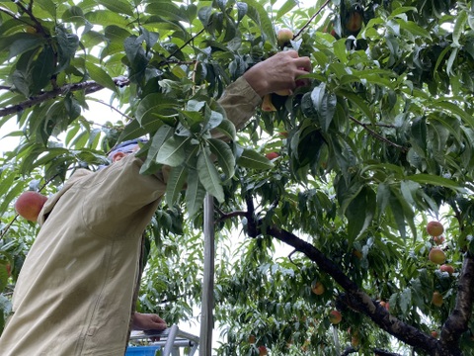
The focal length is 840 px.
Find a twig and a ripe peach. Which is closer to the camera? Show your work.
Twig: at (378, 134), depth: about 221.8 cm
Ripe peach: at (30, 205), depth: about 251.9 cm
Comparison: 221.8 < 251.9
Closer: twig
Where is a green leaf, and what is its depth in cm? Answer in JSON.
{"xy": [434, 181], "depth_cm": 181.5}
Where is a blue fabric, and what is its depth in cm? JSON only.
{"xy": [126, 146], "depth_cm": 233.0}
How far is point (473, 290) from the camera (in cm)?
314.7
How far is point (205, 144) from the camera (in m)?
1.65
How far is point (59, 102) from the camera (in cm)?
205.7
